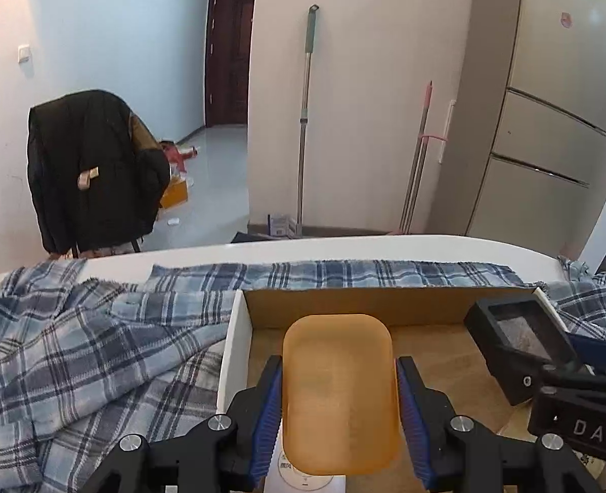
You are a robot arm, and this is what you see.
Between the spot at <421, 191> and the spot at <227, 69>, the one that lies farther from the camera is the spot at <227, 69>.
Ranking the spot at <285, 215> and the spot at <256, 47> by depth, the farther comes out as the spot at <285, 215>.
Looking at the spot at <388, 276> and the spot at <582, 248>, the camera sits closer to the spot at <388, 276>.
